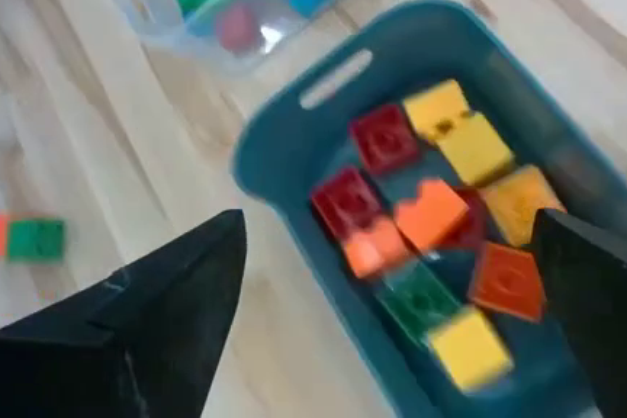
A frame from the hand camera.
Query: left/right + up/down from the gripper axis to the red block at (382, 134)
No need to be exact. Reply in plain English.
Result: Move 1 cm to the right and 3 cm down.
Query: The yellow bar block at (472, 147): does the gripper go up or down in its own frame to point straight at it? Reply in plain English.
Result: You'd move down.
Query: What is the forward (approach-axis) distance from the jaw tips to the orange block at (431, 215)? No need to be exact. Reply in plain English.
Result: 11 cm.
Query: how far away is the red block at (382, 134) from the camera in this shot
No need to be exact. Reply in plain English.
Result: Looks like 28 cm.
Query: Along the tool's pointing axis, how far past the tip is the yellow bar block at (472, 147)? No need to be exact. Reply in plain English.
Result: Approx. 15 cm.
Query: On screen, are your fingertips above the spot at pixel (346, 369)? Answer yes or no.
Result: Yes.
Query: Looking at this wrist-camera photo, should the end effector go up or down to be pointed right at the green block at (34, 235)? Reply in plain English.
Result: Down, in the camera frame.
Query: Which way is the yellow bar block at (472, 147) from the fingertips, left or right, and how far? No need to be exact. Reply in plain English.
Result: Approximately 5 cm to the right.
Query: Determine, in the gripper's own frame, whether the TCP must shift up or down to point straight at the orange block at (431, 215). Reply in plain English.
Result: It's down in the gripper's frame.
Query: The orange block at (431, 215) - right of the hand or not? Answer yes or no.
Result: yes
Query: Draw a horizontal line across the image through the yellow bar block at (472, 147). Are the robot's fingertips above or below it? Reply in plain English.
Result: The robot's fingertips appear below the yellow bar block at (472, 147) in the image.
